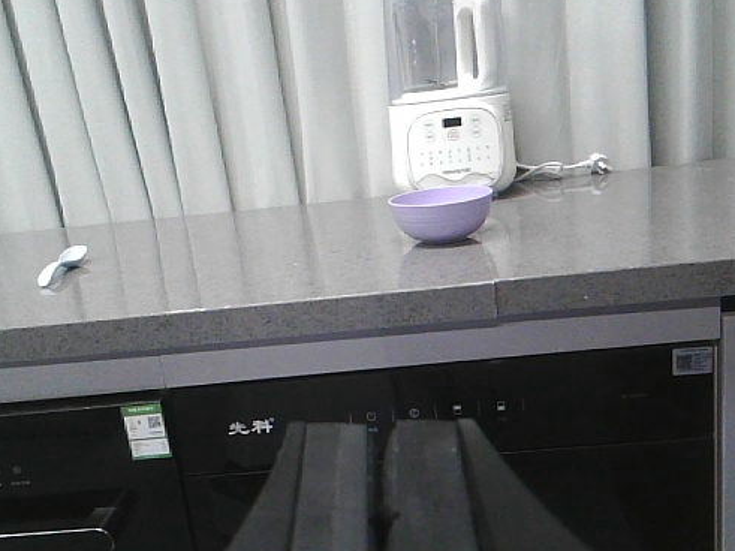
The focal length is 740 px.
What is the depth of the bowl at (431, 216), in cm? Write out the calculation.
Real span ≈ 11.4 cm
Edges: (397, 221), (489, 208)
Apparent span = sqrt((489 - 397)^2 + (221 - 208)^2) = 93 px
Depth = focal length * real span / apparent span = 740 * 11.4 / 93 = 90.7 cm
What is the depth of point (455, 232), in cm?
91.1
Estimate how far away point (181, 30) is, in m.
1.32
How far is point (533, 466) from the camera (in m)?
0.82
